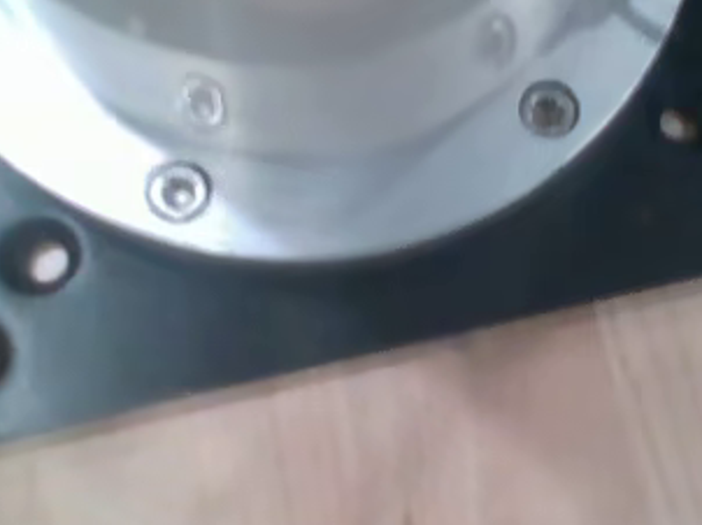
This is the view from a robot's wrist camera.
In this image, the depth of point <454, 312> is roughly 20.8 centimeters.
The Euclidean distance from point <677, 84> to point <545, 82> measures 2.5 centimeters.
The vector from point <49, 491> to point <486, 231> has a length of 7.3 centimeters.
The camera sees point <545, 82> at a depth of 20.2 centimeters.
